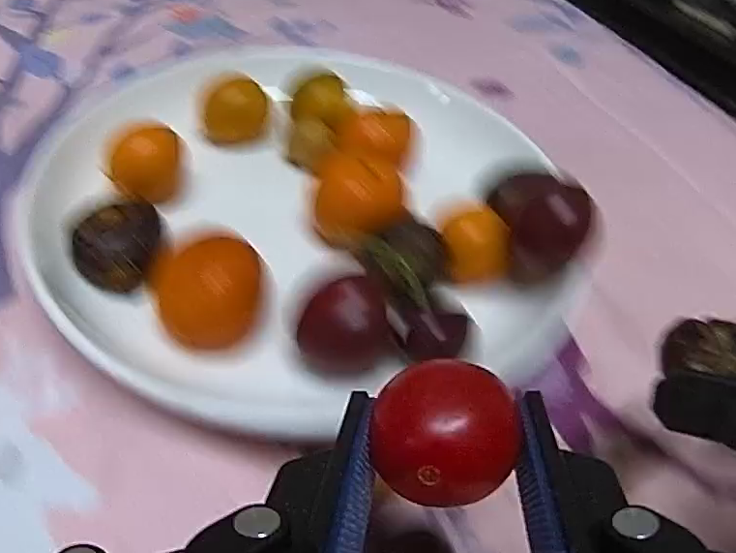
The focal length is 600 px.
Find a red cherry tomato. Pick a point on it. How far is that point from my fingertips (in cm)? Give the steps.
Where the fingertips would meet: pixel (442, 420), depth ≈ 13.1 cm
Red cherry tomato: pixel (446, 433), depth ≈ 10.9 cm
Ahead = object depth - fingertip depth = 10.9 - 13.1 = -2.2 cm
Right of the fingertips ≈ 0.1 cm
Down from the fingertips ≈ -0.3 cm
Distance = √(ahead² + right² + down²) = √((-2.2)² + 0.1² + (-0.3)²) = 2.2 cm
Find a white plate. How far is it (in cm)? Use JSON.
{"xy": [64, 287], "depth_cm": 19.2}
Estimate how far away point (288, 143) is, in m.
0.299
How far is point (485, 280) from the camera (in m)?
0.260
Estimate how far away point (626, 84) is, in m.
0.483
